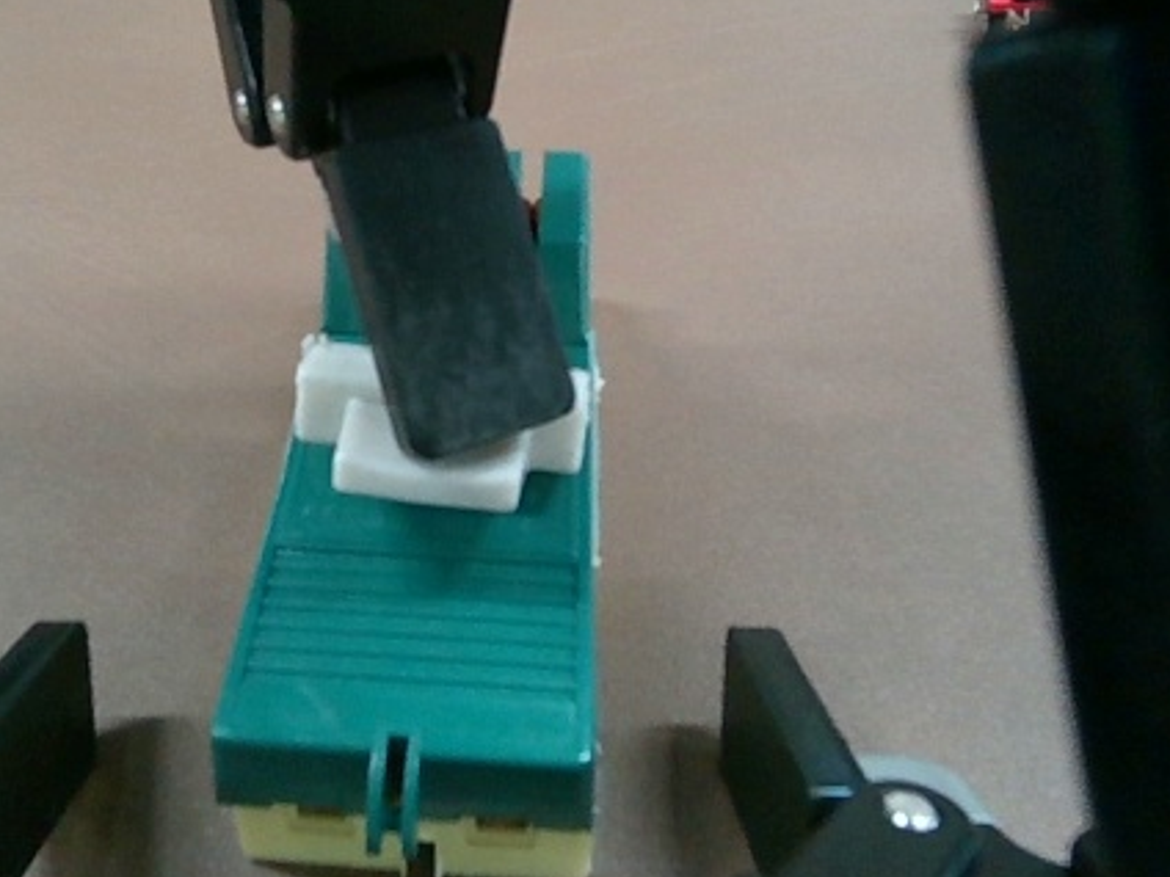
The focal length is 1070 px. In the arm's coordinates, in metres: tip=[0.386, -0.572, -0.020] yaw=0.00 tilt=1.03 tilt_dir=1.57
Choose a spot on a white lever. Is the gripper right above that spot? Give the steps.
White lever: pixel (431, 478)
Going straight down, the gripper lands at: (405, 691)
Offset right in the picture ~ 0.006 m
Offset up in the picture ~ 0.000 m
Picture right, in the arm's axes = (cos(yaw), sin(yaw)) = (cos(0.00), sin(0.00)) = (1.000, 0.000)
Picture up, in the arm's axes = (-sin(yaw), cos(yaw)) = (0.000, 1.000)
Move = offset right * picture right + offset up * picture up = 0.006 * (1.000, 0.000) + 0.000 * (0.000, 1.000) = (0.006, 0.000) m
Goal = tip + move = (0.386, -0.572) + (0.006, 0.000) = (0.392, -0.572) m
Distance to move = sqrt(0.006**2 + 0.000**2) = 0.006 m
Lined up (within 0.02 m)? 0.006 < 0.02, so yes
